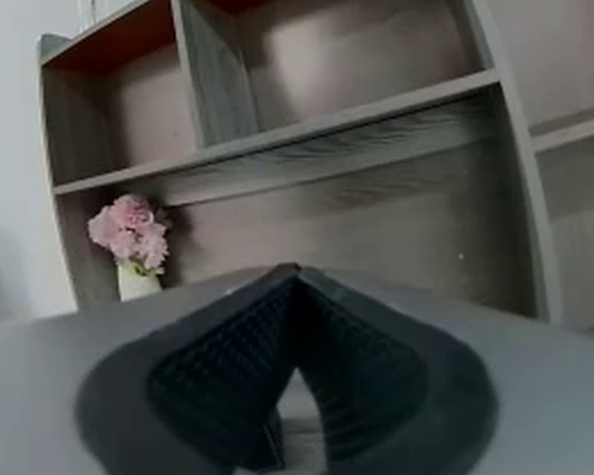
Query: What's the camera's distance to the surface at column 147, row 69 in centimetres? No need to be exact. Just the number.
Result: 51
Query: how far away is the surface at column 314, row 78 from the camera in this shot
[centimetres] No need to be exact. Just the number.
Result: 42
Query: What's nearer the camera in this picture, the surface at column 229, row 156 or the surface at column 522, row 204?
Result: surface at column 522, row 204
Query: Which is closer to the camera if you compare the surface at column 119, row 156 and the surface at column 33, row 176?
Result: surface at column 119, row 156
